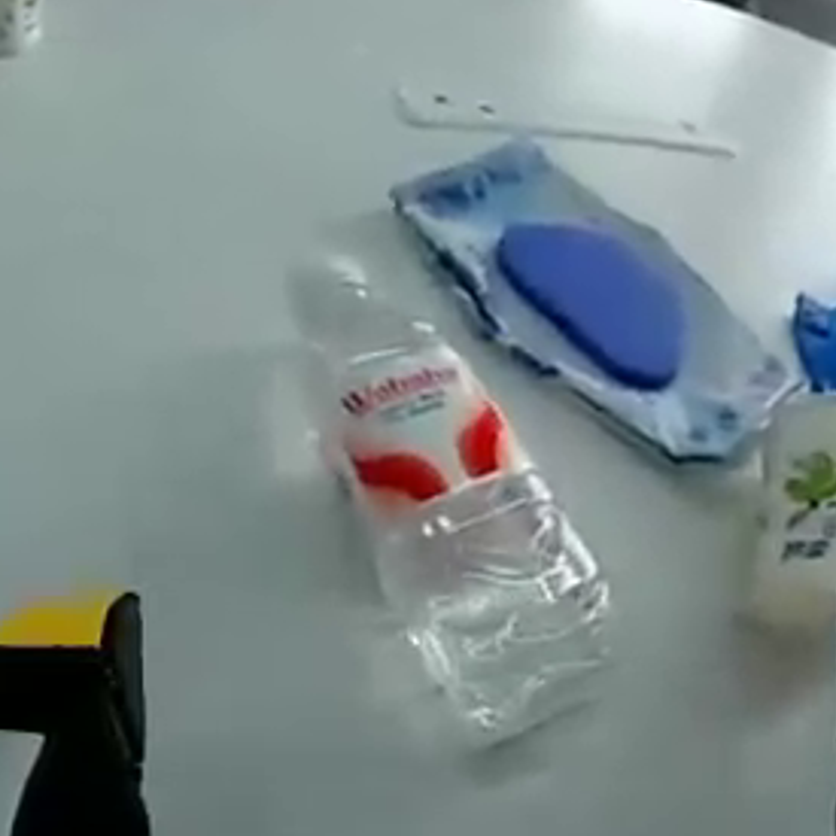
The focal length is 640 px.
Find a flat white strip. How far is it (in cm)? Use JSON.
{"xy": [566, 123], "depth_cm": 47.3}
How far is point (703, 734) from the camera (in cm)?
17.8
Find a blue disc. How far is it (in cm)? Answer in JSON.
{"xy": [594, 299], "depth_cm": 30.8}
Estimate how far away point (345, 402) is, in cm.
18.8
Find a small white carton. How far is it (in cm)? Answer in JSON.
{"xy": [834, 506], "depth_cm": 19.1}
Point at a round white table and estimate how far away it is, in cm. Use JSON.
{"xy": [47, 366], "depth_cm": 22.1}
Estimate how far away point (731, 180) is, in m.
0.48
